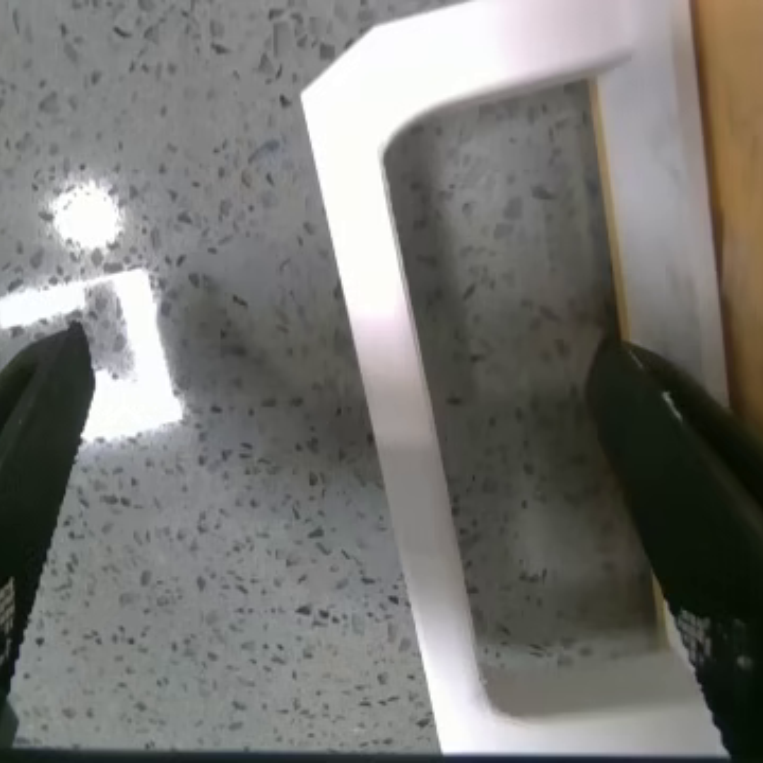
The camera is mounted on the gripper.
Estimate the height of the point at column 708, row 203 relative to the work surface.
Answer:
4.0 cm
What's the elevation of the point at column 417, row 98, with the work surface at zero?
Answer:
3.6 cm
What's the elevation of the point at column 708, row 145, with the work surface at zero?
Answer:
4.1 cm
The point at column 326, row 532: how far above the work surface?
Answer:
0.0 cm
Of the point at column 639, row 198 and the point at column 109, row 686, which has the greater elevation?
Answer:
the point at column 639, row 198
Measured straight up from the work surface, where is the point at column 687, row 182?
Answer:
4.0 cm
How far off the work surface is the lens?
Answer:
16.0 cm
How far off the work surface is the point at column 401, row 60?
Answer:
3.6 cm
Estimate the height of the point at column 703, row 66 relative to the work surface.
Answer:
4.0 cm
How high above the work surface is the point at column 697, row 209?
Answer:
4.0 cm
